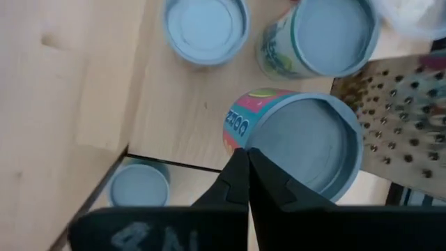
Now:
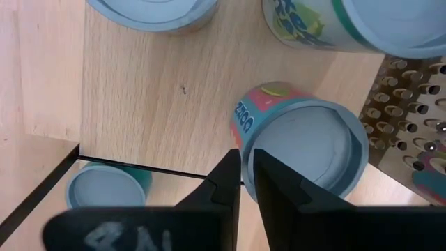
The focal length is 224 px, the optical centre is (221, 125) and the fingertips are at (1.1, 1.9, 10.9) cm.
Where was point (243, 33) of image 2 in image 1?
[244, 72]
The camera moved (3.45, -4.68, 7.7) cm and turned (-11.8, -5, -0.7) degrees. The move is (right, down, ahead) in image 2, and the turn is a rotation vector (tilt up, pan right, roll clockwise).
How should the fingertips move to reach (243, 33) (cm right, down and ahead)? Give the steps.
In image 1: (244, 72)
Lens distortion: small
With the camera's turn undone = (244, 72) rotated by (11.8, 5, 0.7) degrees = (268, 19)
Parallax in x = 268 - 243 = 25 px
Pixels from centre = 268 - 221 = 47 px
Depth = (focal length * move right - pixels from centre * move ahead) / parallax = (224 * 3.45 - 47 * 7.7) / 25 = (772.8 - 361.9) / 25 = 410.9 / 25 = 16.4 cm
Right of the camera = (x - centre x) * depth / focal length = (243 - 221) * 16.4 / 224 = 1.6 cm
Down from the camera = (y - centre y) * depth / focal length = (33 - 125) * 16.4 / 224 = -6.7 cm
From the fingertips = (right, down, depth) - fingertips = (1.6, -6.7, 16.4) - (1.1, 1.9, 10.9) = (0.5, -8.6, 5.5) cm
Is that point where the fingertips would close? no
